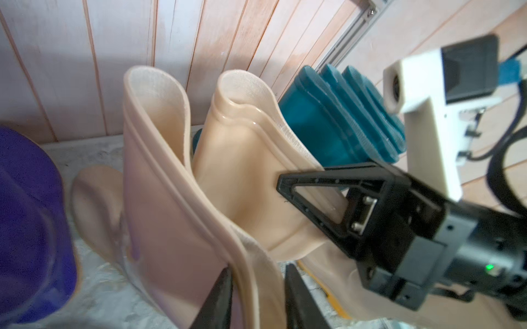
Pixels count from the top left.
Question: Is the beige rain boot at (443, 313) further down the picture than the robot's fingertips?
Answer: yes

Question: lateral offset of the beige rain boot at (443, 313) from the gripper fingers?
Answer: right 25 cm

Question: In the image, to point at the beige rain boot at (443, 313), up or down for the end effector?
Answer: down

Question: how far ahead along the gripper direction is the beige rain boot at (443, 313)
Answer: 8 cm

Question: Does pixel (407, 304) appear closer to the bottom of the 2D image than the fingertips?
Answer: yes

